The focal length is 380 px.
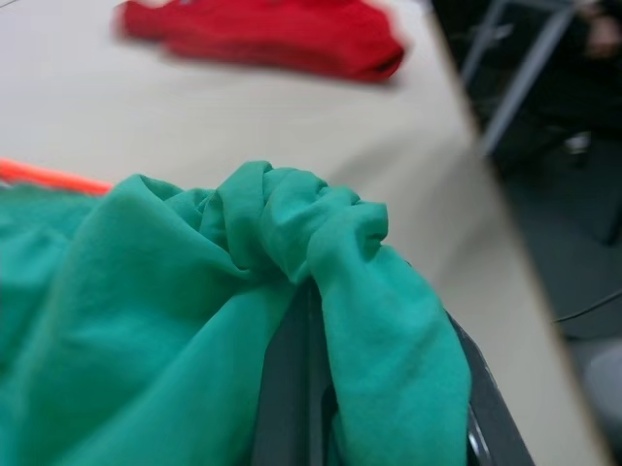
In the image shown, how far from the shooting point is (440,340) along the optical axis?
62 mm

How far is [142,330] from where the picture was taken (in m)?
0.091

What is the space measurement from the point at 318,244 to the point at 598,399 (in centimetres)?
17.9

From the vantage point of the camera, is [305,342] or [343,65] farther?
[343,65]

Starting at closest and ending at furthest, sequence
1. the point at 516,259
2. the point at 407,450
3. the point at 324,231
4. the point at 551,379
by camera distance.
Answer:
the point at 407,450 → the point at 324,231 → the point at 551,379 → the point at 516,259

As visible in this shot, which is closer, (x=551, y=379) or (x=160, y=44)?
(x=551, y=379)

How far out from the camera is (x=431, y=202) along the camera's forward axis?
0.727ft

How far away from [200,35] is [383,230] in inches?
11.64

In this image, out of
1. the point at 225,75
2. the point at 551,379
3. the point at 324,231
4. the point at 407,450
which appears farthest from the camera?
the point at 225,75

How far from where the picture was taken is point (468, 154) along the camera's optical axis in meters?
0.264

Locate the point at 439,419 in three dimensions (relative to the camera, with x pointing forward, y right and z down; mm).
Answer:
(54, 19, 27)

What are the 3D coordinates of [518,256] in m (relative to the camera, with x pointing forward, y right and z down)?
(0.201, 0.111, 0.013)

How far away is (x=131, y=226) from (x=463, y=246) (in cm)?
16.4

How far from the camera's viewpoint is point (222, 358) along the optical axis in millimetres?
84

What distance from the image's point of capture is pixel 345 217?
0.076 m

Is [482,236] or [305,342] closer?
[305,342]

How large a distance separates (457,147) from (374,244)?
0.221 metres

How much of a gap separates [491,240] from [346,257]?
167mm

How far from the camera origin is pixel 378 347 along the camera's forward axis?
0.060 metres

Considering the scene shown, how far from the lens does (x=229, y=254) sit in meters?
0.100

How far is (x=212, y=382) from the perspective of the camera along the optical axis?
81mm

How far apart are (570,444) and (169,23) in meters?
0.371

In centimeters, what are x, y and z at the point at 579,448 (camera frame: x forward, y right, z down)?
(13.6, 9.8, 7.8)
